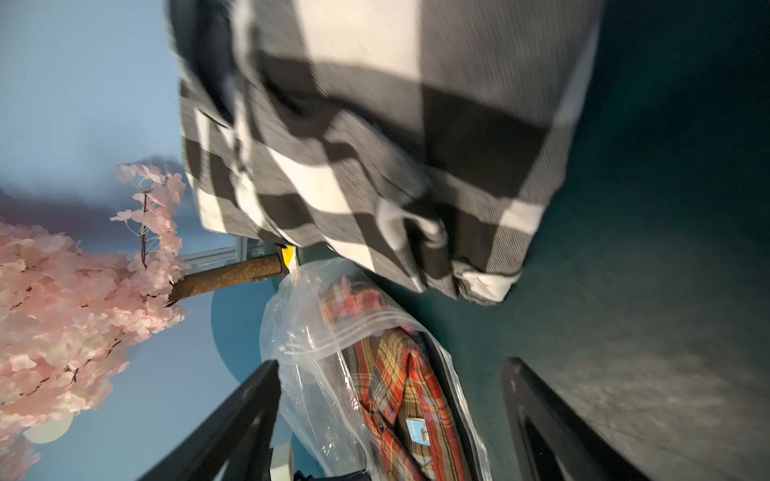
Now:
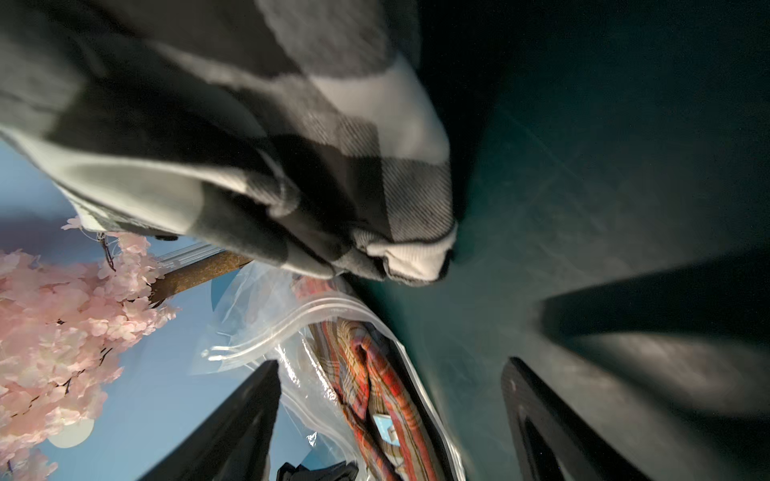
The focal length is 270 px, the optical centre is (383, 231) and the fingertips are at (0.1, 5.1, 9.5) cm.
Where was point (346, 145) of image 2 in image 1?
[483, 216]
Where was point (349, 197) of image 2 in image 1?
[460, 242]
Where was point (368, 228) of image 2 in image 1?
[467, 262]
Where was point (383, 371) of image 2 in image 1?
[429, 376]
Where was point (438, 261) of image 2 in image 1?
[506, 289]
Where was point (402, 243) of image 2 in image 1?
[490, 273]
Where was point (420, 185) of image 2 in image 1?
[515, 242]
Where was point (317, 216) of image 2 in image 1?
[448, 250]
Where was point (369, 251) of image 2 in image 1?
[463, 276]
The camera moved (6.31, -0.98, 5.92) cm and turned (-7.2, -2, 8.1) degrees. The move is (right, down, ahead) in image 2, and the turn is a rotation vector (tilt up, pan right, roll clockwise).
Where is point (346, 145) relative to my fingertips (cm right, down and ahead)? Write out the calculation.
In image 1: (483, 216)
Lens distortion: small
Without the rotation = (483, 216) rotated by (7.2, 2, -8.1) degrees = (490, 166)
Disparity in x = 490 - 346 = 144 px
Pixels from centre = 490 - 383 = 107 px
Depth = (focal length * move right - pixels from centre * move ahead) / disparity = (270 * 6.31 - 107 * 5.92) / 144 = (1703.7 - 633.44) / 144 = 1070.26 / 144 = 7.4 cm
Right of the camera: about -1.0 cm
Down from the camera: about -2.2 cm
Offset = (right, down, depth) - fingertips = (-1.0, -2.2, 7.4) - (0.1, 5.1, 9.5) = (-1.1, -7.3, -2.1) cm
Between the fingers? no
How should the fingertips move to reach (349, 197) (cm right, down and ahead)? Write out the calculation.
In image 1: (460, 242)
Lens distortion: small
Without the rotation = (460, 242) rotated by (7.2, 2, -8.1) degrees = (469, 196)
Disparity in x = 469 - 349 = 120 px
Pixels from centre = 469 - 383 = 86 px
Depth = (focal length * move right - pixels from centre * move ahead) / disparity = (270 * 6.31 - 86 * 5.92) / 120 = (1703.7 - 509.12) / 120 = 1194.58 / 120 = 10.0 cm
Right of the camera = (x - centre x) * depth / focal length = (349 - 383) * 10.0 / 270 = -1.3 cm
Down from the camera = (y - centre y) * depth / focal length = (197 - 231) * 10.0 / 270 = -1.3 cm
Offset = (right, down, depth) - fingertips = (-1.3, -1.3, 10.0) - (0.1, 5.1, 9.5) = (-1.4, -6.4, 0.5) cm
Between the fingers? no
